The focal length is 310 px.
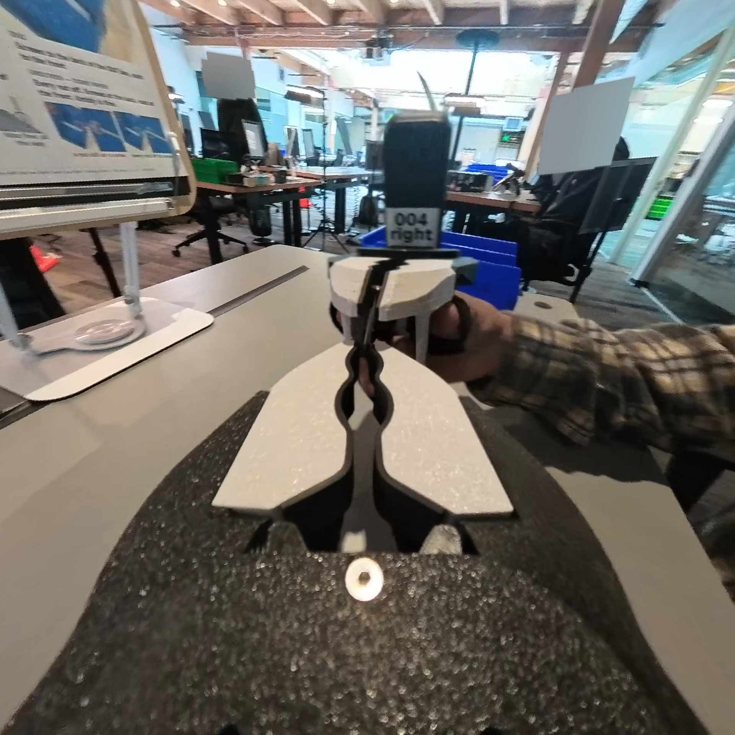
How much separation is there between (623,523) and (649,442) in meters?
0.121

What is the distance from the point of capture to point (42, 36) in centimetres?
27.1

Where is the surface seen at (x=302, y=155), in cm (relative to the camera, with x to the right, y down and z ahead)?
(-79.4, -260.3, 379.5)

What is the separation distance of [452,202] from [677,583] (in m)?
1.840

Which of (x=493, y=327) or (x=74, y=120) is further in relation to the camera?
(x=74, y=120)

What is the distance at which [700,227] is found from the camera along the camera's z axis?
9.544 feet

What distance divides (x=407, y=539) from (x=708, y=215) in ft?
14.216

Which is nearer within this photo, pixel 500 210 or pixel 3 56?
pixel 3 56

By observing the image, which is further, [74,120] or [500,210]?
[500,210]

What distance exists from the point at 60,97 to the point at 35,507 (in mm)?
359

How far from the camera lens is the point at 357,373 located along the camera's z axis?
12.6cm

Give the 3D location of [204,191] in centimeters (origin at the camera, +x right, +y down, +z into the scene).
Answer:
(-116.3, -125.8, 220.1)

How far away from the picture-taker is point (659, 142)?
3946mm

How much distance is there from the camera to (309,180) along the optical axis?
9.309 ft

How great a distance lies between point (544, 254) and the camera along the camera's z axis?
71.48 inches

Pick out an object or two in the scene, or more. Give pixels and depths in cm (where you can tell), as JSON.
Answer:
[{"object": "grey table", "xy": [159, 397], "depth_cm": 32.3}, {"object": "blue bin", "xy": [485, 270]}, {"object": "plaid sleeve", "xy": [596, 381], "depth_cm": 28.4}, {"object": "thin dark screw", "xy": [368, 330], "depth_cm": 12.6}]

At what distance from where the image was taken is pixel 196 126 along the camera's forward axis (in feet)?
16.187

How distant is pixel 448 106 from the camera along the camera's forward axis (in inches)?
89.91
